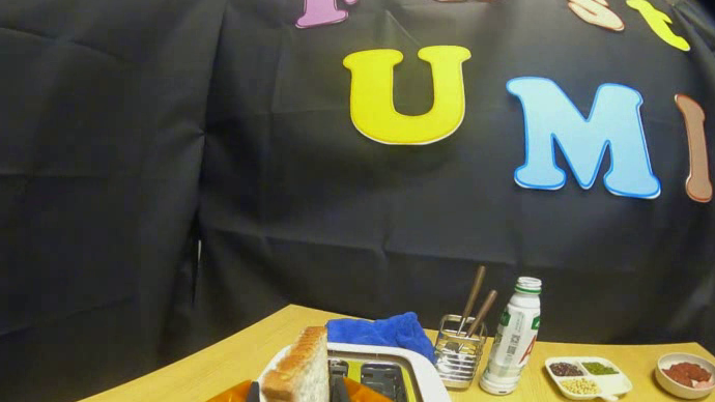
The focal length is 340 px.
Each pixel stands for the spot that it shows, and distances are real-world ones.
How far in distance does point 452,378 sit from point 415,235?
379 millimetres

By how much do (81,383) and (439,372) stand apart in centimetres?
85.7

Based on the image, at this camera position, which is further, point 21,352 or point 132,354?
point 132,354

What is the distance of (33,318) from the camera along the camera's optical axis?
17.49 inches

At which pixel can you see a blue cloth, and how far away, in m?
[378, 332], 0.506 m

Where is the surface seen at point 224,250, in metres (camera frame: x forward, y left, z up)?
(0.914, 0.382, -0.157)

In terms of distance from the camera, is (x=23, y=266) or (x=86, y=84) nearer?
(x=23, y=266)

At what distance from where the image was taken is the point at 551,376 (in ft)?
1.40

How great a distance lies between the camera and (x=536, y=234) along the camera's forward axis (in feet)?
2.14

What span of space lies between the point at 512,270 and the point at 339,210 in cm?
42.8

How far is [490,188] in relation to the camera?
0.70 meters

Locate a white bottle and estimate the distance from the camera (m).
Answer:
(515, 335), 0.405 m

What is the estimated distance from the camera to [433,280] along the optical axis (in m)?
0.71

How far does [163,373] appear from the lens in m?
0.35

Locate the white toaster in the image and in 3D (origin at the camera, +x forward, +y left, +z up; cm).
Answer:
[426,392], at (17.2, -4.7, -12.8)

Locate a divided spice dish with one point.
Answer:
[584, 377]

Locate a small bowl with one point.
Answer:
(686,372)

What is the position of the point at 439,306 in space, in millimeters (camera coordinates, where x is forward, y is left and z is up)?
(702, -189, -257)

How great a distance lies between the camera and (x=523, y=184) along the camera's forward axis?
0.67 meters

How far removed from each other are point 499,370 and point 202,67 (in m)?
1.16

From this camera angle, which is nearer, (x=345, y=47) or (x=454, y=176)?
(x=454, y=176)

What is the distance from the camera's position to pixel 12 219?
42.7cm
